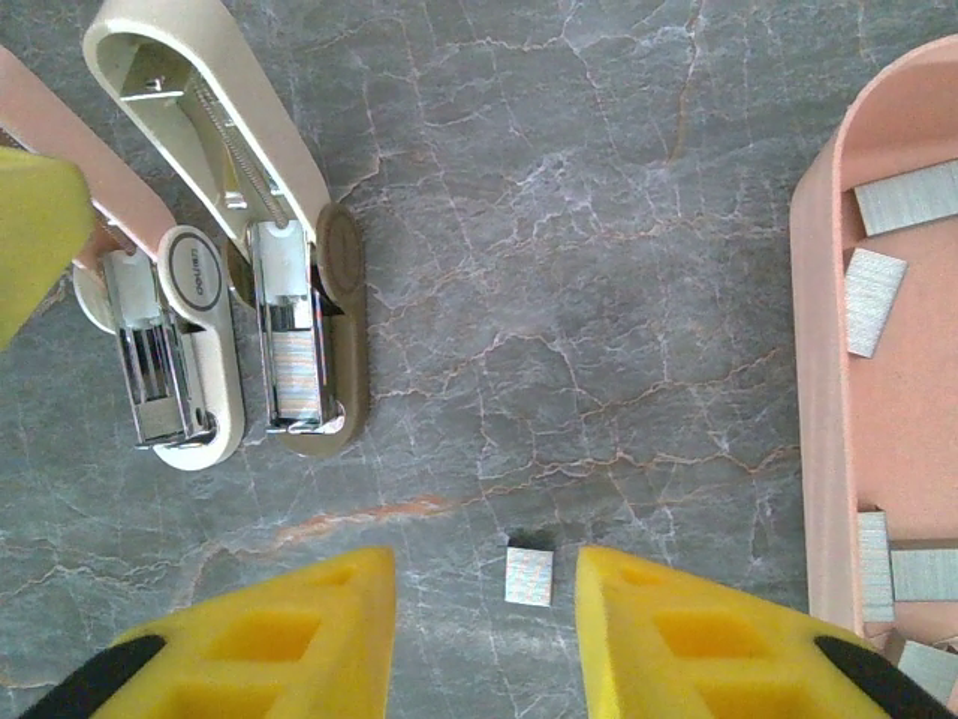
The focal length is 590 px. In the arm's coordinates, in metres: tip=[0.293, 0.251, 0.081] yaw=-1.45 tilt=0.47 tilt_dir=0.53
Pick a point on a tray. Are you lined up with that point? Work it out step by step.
Tray: at (821, 375)
Spot straight below the gripper: (534, 480)
Offset right in the image ≈ 0.061 m
Offset up in the image ≈ 0.030 m
Image right, in the arm's axes = (cos(yaw), sin(yaw)) = (cos(-1.45), sin(-1.45)) = (0.121, -0.993)
Image up, in the arm's axes = (-sin(yaw), cos(yaw)) = (0.993, 0.121)
Move = offset right × image right + offset up × image up = 0.061 × (0.121, -0.993) + 0.030 × (0.993, 0.121) = (0.037, -0.057) m
New position = tip + move = (0.293, 0.251) + (0.037, -0.057) = (0.330, 0.194) m
Length of the move = √(0.037² + (-0.057)²) = 0.068 m
Lined up (within 0.02 m)? 0.068 ≥ 0.02, so no
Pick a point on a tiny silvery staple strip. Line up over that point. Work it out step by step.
Tiny silvery staple strip: at (529, 575)
Spot straight below the gripper: (534, 480)
Offset right in the image ≈ -0.001 m
Offset up in the image ≈ -0.024 m
Image right, in the arm's axes = (cos(yaw), sin(yaw)) = (cos(-1.45), sin(-1.45)) = (0.121, -0.993)
Image up, in the arm's axes = (-sin(yaw), cos(yaw)) = (0.993, 0.121)
Move = offset right × image right + offset up × image up = -0.001 × (0.121, -0.993) + (-0.024) × (0.993, 0.121) = (-0.024, -0.002) m
New position = tip + move = (0.293, 0.251) + (-0.024, -0.002) = (0.269, 0.249) m
Length of the move = √((-0.024)² + (-0.002)²) = 0.024 m
Lined up to begin with (within 0.02 m)? 0.024 ≥ 0.02, so no
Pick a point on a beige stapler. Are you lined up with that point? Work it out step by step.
Beige stapler: at (307, 345)
Spot straight below the gripper: (534, 480)
Offset right in the image ≈ -0.055 m
Offset up in the image ≈ 0.036 m
Image right, in the arm's axes = (cos(yaw), sin(yaw)) = (cos(-1.45), sin(-1.45)) = (0.121, -0.993)
Image up, in the arm's axes = (-sin(yaw), cos(yaw)) = (0.993, 0.121)
Move = offset right × image right + offset up × image up = -0.055 × (0.121, -0.993) + 0.036 × (0.993, 0.121) = (0.029, 0.059) m
New position = tip + move = (0.293, 0.251) + (0.029, 0.059) = (0.322, 0.310) m
Length of the move = √(0.029² + 0.059²) = 0.066 m
Lined up (within 0.02 m)? 0.066 ≥ 0.02, so no
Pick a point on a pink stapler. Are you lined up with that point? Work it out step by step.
Pink stapler: at (172, 352)
Spot straight below the gripper: (534, 480)
Offset right in the image ≈ -0.097 m
Offset up in the image ≈ 0.034 m
Image right, in the arm's axes = (cos(yaw), sin(yaw)) = (cos(-1.45), sin(-1.45)) = (0.121, -0.993)
Image up, in the arm's axes = (-sin(yaw), cos(yaw)) = (0.993, 0.121)
Move = offset right × image right + offset up × image up = -0.097 × (0.121, -0.993) + 0.034 × (0.993, 0.121) = (0.022, 0.100) m
New position = tip + move = (0.293, 0.251) + (0.022, 0.100) = (0.315, 0.351) m
Length of the move = √(0.022² + 0.100²) = 0.102 m
Lined up (within 0.02 m)? 0.102 ≥ 0.02, so no
